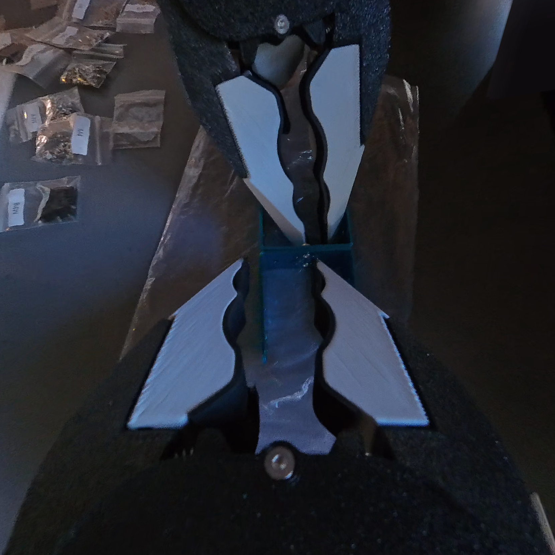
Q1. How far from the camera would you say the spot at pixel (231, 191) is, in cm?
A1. 20.5 centimeters

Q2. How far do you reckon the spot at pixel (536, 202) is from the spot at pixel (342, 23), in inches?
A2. 7.3 inches

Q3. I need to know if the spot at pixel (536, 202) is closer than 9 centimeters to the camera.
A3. no

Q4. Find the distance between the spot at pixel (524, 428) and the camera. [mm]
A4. 146 millimeters

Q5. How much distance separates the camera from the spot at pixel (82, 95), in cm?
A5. 24.2 centimeters

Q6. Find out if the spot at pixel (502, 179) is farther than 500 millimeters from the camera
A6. no

